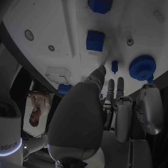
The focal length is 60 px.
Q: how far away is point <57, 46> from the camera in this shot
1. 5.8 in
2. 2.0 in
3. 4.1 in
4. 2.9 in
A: 3
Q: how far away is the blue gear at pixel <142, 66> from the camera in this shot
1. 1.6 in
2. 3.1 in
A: 2
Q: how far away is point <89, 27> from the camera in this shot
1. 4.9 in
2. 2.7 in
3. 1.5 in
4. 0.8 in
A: 2
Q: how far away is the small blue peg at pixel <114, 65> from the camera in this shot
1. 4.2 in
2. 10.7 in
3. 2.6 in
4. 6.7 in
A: 1
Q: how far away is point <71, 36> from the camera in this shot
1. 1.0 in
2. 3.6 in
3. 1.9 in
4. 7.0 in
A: 2
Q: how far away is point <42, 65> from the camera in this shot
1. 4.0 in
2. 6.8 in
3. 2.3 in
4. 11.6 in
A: 2
